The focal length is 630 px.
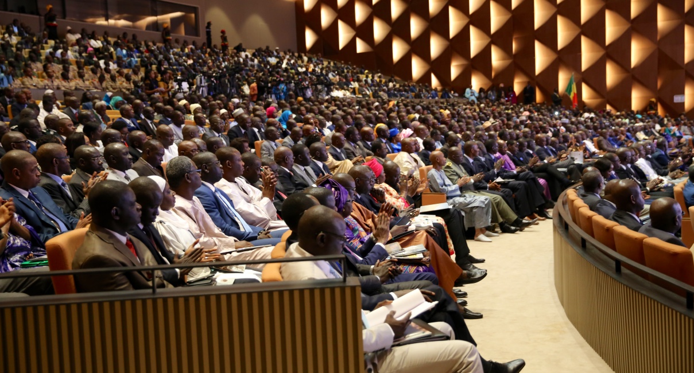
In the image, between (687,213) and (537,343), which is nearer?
(537,343)

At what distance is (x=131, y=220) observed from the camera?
2475 mm

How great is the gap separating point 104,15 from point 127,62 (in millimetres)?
5229

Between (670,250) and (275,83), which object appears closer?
(670,250)

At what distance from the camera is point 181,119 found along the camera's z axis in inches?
309

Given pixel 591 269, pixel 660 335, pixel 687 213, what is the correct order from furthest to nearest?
pixel 687 213, pixel 591 269, pixel 660 335

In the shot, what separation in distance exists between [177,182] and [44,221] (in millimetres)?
744

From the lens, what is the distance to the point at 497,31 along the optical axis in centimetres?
2183

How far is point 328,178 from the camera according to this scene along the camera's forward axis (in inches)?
156

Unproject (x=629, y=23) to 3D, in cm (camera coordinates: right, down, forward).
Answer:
(891, -513, 1989)

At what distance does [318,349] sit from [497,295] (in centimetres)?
276

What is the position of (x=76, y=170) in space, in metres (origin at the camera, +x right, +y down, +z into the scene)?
(-1.88, -0.11, 4.37)

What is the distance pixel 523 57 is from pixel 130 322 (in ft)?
70.4

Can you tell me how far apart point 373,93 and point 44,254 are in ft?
48.6

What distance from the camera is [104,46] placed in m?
14.2

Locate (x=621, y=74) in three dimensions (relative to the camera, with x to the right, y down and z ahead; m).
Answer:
(8.88, -3.61, 20.38)

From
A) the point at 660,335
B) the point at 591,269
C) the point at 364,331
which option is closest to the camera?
the point at 364,331

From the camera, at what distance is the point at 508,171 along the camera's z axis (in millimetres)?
7773

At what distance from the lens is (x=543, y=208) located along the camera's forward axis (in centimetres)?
769

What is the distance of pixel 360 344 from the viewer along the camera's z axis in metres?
1.86

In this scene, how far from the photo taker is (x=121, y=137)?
6.24 metres

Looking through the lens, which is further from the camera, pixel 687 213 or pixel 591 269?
pixel 687 213

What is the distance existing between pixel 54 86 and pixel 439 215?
29.1 ft
